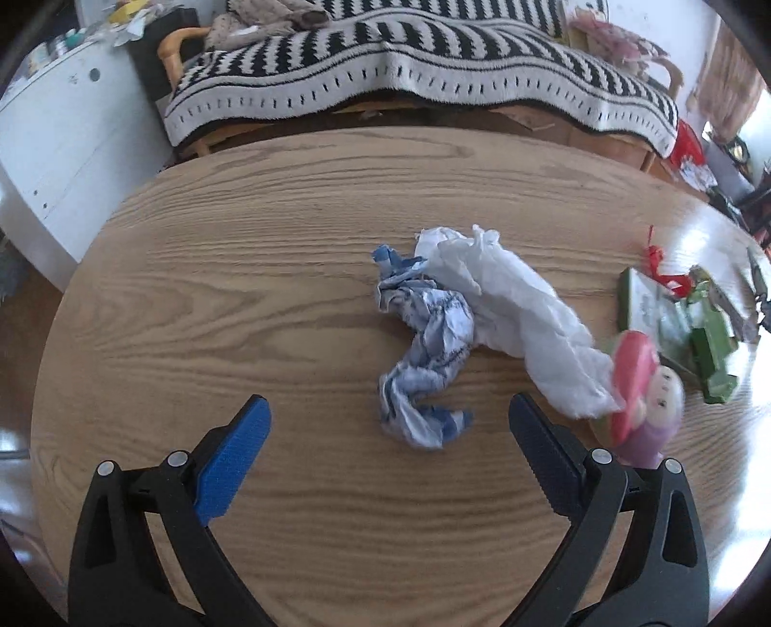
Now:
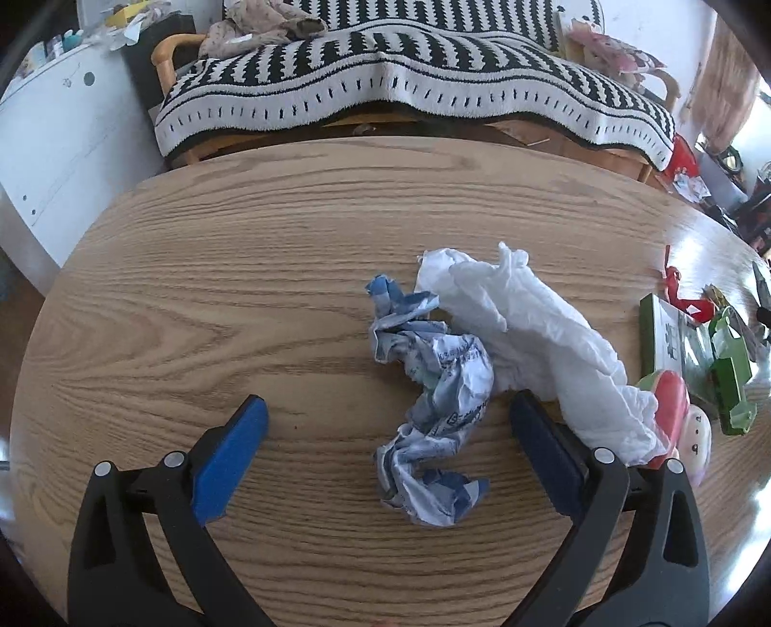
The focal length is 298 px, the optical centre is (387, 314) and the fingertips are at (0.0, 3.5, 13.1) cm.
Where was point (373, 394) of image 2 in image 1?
[379, 342]
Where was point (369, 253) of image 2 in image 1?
[376, 230]
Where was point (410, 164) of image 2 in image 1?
[411, 152]
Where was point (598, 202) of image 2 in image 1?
[585, 185]
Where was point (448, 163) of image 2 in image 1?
[446, 151]
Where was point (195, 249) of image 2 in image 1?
[222, 230]
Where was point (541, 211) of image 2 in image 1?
[531, 193]
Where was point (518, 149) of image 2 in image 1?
[512, 137]
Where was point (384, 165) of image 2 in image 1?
[388, 154]
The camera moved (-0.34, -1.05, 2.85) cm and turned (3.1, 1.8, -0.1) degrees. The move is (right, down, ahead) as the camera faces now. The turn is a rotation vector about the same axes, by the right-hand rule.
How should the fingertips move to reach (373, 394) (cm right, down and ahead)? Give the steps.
In image 1: (379, 342)
Lens distortion: small
Without the rotation = (379, 342) rotated by (-3.1, -1.8, 0.1) degrees = (369, 358)
Parallax in y = 358 - 394 = -36 px
Pixels from centre = 358 - 314 = 44 px
Depth = (focal length * move down - pixels from centre * move ahead) / parallax = (298 * (-1.05) - 44 * 2.85) / (-36) = (-312.9 - 125.4) / (-36) = -438.3 / (-36) = 12.2 cm
Right of the camera = (x - centre x) * depth / focal length = (373 - 387) * 12.2 / 298 = -0.6 cm
Down from the camera = (y - centre y) * depth / focal length = (394 - 314) * 12.2 / 298 = 3.3 cm
From the fingertips = (right, down, depth) - fingertips = (-0.6, 3.3, 12.2) - (0.0, 3.5, 13.1) = (-0.6, -0.2, -0.9) cm
Between the fingers? yes
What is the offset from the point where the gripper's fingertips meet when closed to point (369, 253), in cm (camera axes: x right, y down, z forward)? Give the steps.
In image 1: (376, 230)
Lens distortion: small
Without the rotation = (376, 230) rotated by (-3.1, -1.8, 0.1) degrees = (367, 247)
Parallax in y = 247 - 253 = -6 px, too small to triangulate
Depth ~ 16.2 cm
Right of the camera = (x - centre x) * depth / focal length = (369 - 387) * 16.2 / 298 = -1.0 cm
Down from the camera = (y - centre y) * depth / focal length = (253 - 314) * 16.2 / 298 = -3.3 cm
From the fingertips = (right, down, depth) - fingertips = (-1.0, -3.3, 16.2) - (0.0, 3.5, 13.1) = (-1.0, -6.8, 3.1) cm
Between the fingers? no
